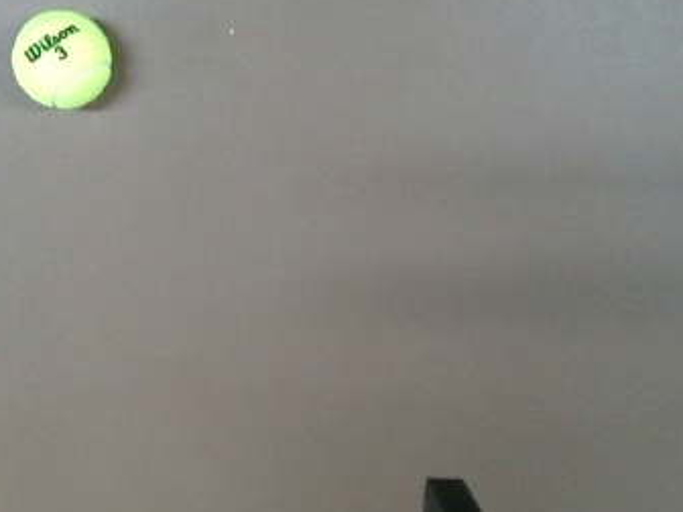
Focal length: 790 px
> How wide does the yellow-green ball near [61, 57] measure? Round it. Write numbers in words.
Three inches
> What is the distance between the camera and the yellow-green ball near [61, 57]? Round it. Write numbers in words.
Twenty-one inches
